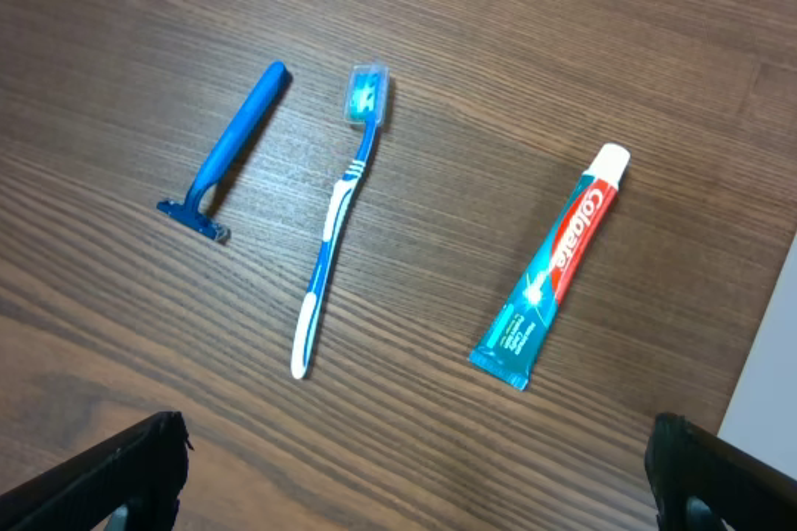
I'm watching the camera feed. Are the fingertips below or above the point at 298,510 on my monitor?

above

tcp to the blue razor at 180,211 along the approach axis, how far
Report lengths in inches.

7.6 inches

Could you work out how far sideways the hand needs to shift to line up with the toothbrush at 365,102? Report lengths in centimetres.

3.1 centimetres to the left

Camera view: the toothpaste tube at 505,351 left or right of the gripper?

right

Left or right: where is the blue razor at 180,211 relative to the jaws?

left

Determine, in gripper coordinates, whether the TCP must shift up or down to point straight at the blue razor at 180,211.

down

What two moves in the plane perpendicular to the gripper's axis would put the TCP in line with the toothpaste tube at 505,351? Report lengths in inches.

1.9 inches to the right, then 3.4 inches down

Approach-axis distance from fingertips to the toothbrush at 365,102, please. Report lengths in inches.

8.5 inches

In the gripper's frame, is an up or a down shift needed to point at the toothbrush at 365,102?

up

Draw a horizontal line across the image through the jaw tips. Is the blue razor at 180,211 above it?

yes

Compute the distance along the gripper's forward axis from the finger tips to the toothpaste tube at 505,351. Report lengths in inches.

5.7 inches

